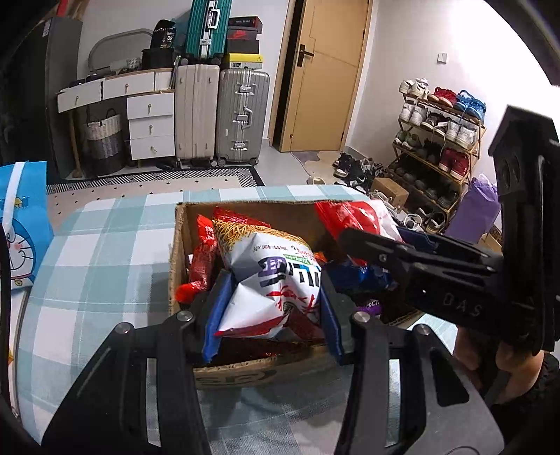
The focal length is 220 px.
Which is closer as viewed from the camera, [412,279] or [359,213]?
[412,279]

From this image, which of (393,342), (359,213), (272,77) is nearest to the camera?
(393,342)

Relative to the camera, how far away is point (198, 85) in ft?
3.811

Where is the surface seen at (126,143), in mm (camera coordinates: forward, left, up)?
(1330, 1156, 590)

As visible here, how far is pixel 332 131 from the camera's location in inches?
86.16

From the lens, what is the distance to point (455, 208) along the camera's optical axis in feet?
3.608

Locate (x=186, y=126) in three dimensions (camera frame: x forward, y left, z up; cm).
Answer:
(131.9, 60.8, 64.3)

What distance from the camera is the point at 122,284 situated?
22.1 centimetres

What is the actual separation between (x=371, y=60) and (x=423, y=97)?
1061mm

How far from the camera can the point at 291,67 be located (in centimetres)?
156.5

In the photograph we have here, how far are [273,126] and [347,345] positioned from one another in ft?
7.160

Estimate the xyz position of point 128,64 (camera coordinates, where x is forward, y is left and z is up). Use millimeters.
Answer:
(1037, 1108, 1176)

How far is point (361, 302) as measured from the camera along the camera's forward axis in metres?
0.167

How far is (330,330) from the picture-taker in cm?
8.0

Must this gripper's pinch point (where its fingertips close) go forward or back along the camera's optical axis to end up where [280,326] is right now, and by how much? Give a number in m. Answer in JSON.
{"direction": "back", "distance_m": 0.036}

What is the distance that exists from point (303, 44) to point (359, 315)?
2.049 meters

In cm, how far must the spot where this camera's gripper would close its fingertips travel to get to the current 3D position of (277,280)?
3.5

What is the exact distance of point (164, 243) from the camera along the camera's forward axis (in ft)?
0.966

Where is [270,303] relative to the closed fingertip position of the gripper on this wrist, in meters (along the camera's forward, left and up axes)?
(-0.040, 0.001, -0.003)

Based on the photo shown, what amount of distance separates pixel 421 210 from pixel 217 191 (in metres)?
1.457

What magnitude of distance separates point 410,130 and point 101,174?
8.128 feet

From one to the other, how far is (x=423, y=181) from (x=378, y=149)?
814 mm

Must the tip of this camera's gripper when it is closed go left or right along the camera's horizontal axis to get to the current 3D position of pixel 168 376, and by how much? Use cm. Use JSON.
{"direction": "left", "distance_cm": 3.0}

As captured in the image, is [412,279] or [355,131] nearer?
[412,279]

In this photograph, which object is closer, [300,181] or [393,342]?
[393,342]

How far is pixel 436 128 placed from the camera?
1.025 meters

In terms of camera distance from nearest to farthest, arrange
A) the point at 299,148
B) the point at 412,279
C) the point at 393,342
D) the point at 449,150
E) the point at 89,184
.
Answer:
1. the point at 393,342
2. the point at 412,279
3. the point at 449,150
4. the point at 89,184
5. the point at 299,148
